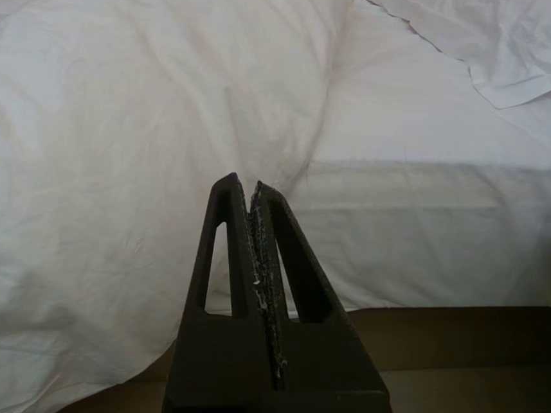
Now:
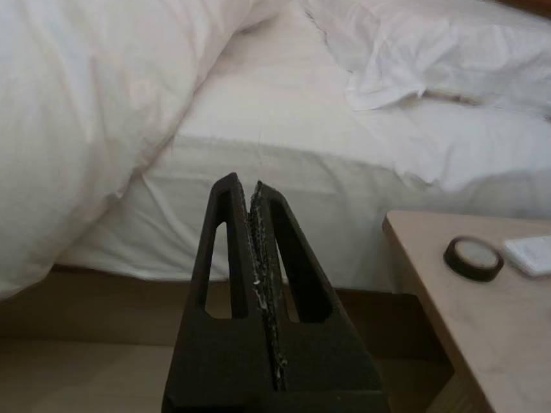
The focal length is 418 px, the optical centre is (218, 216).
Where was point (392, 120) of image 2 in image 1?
[546, 113]
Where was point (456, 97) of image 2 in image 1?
out of view
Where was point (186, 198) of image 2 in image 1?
[324, 231]
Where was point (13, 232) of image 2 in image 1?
[165, 302]
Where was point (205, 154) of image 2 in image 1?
[346, 180]
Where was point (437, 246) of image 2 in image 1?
out of view
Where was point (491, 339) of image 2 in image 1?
out of view
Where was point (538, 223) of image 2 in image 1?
out of view
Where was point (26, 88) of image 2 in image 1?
[169, 136]
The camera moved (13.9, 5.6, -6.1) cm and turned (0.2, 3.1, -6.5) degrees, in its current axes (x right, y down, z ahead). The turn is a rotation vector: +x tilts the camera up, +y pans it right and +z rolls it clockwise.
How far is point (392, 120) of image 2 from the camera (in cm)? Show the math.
Match in image 1: (546, 113)
Lens distortion: too large to triangulate
Depth ≈ 58.1 cm
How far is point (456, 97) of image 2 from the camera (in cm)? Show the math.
Match in image 1: out of view, so can't triangulate
Depth ≈ 63.6 cm
